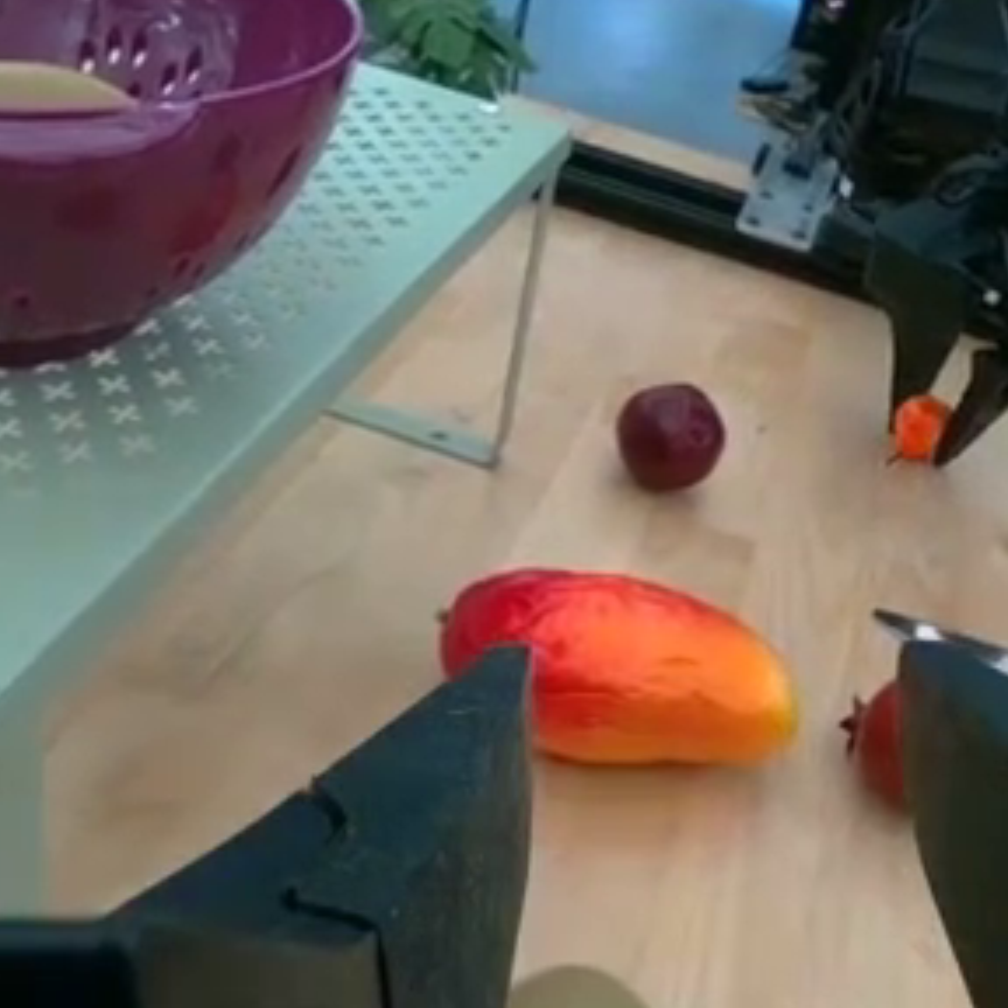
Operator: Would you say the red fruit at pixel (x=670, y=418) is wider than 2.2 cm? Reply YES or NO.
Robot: YES.
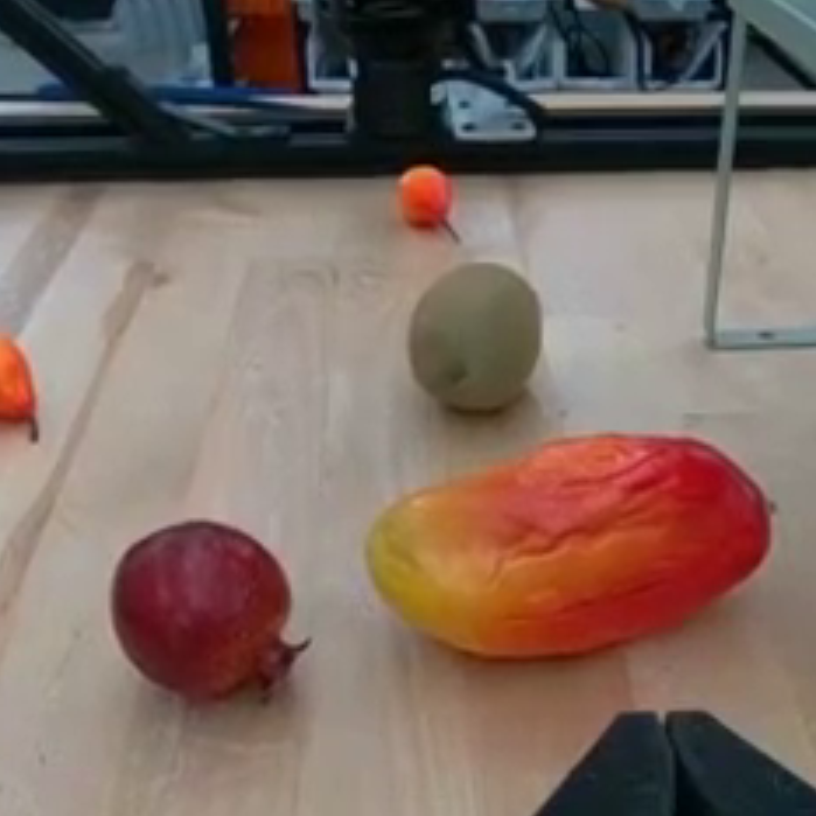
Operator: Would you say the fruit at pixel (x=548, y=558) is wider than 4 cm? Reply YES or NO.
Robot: YES.
